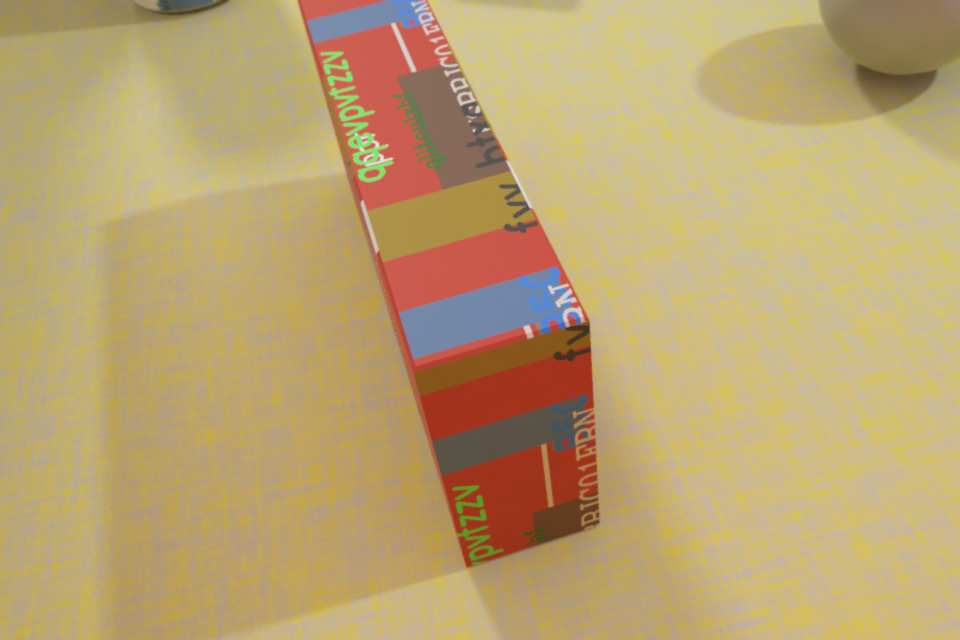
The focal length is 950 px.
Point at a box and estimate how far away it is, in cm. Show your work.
Pixel: (462, 279)
Opposite edges: (380, 284), (545, 234)
Apparent span = sqrt((545 - 380)^2 + (284 - 234)^2) = 172 px
True span: about 3.8 cm
Distance from the camera = focal length * true span / apparent span = 950 * 3.8 / 172 = 21.0 cm
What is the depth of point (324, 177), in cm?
36.9
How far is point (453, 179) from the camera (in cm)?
22.7
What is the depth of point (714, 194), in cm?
33.6
